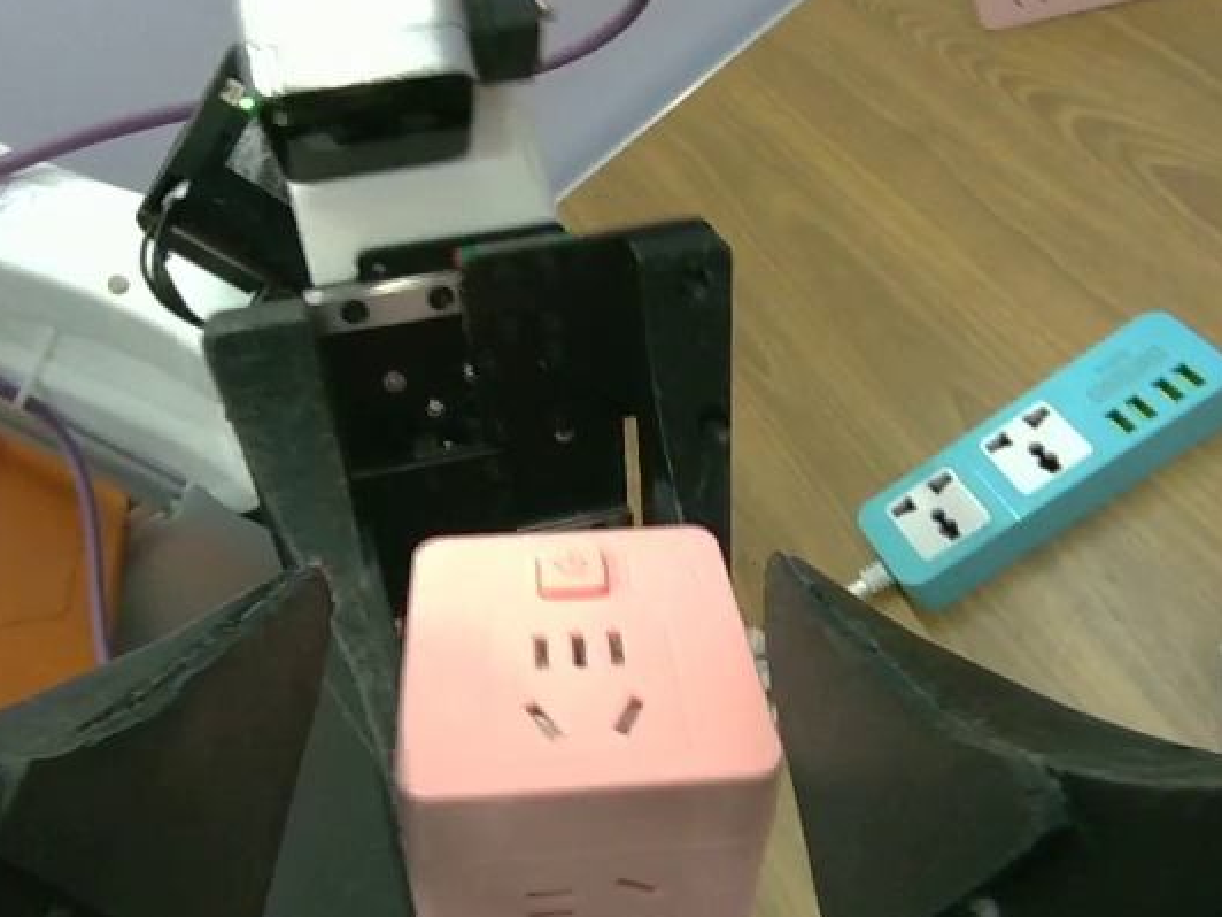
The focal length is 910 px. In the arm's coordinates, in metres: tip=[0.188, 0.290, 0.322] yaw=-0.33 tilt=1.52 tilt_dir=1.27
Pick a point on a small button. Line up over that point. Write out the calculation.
Small button: pixel (568, 571)
Where the gripper would land: (585, 609)
Offset right in the picture ≈ -0.004 m
Offset up in the picture ≈ 0.009 m
Picture right, in the arm's axes = (cos(yaw), sin(yaw)) = (cos(-0.33), sin(-0.33)) = (0.946, -0.324)
Picture up, in the arm's axes = (-sin(yaw), cos(yaw)) = (0.324, 0.946)
Move = offset right · picture right + offset up · picture up = -0.004 · (0.946, -0.324) + 0.009 · (0.324, 0.946) = (-0.001, 0.010) m
Target = tip + move = (0.188, 0.290) + (-0.001, 0.010) = (0.187, 0.300) m
Distance to move = √((-0.001)² + 0.010²) = 0.010 m
Already lined up (within 0.02 m)? 0.010 < 0.02, so yes
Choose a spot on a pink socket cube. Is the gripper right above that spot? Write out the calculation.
Pink socket cube: pixel (589, 748)
Where the gripper would land: (585, 609)
Offset right in the picture ≈ 0.004 m
Offset up in the picture ≈ -0.027 m
Picture right, in the arm's axes = (cos(yaw), sin(yaw)) = (cos(-0.33), sin(-0.33)) = (0.946, -0.324)
Picture up, in the arm's axes = (-sin(yaw), cos(yaw)) = (0.324, 0.946)
Move = offset right · picture right + offset up · picture up = 0.004 · (0.946, -0.324) + (-0.027) · (0.324, 0.946) = (-0.005, -0.027) m
Target = tip + move = (0.188, 0.290) + (-0.005, -0.027) = (0.183, 0.263) m
Distance to move = √((-0.005)² + (-0.027)²) = 0.027 m
Lined up (within 0.02 m)? 0.027 ≥ 0.02, so no
